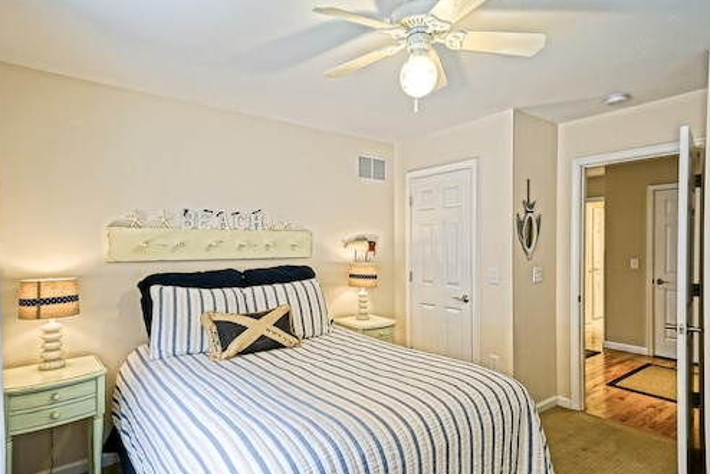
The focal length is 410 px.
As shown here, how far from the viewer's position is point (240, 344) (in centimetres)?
237

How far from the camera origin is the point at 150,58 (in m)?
2.32

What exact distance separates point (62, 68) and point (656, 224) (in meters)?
5.84

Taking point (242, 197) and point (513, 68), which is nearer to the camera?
point (513, 68)

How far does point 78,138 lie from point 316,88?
1.52m

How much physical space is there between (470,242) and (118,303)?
2676 mm

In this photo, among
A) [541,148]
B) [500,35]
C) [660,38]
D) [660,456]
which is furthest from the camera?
[541,148]

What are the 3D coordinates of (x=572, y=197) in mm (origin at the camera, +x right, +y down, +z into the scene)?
(1815, -323, 3419)

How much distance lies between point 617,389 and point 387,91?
3461mm

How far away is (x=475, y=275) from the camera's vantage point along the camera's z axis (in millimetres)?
3415

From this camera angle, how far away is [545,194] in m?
3.41

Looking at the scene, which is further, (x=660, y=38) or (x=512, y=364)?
(x=512, y=364)

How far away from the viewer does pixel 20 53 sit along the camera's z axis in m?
2.28

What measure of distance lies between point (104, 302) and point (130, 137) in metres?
1.10

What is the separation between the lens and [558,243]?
3.48 m

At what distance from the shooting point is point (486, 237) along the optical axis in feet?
11.0

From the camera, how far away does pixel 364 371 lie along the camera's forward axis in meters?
2.05

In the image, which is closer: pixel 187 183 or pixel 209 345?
pixel 209 345

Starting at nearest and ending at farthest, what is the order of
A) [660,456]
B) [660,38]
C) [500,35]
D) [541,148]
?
[500,35] → [660,38] → [660,456] → [541,148]

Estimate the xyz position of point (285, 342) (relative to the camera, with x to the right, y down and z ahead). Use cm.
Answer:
(-43, 66, 252)

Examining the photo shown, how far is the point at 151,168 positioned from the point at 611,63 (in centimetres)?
294

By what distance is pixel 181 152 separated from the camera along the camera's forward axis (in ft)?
9.76

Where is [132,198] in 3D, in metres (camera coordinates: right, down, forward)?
(-1.49, -0.25, 2.78)
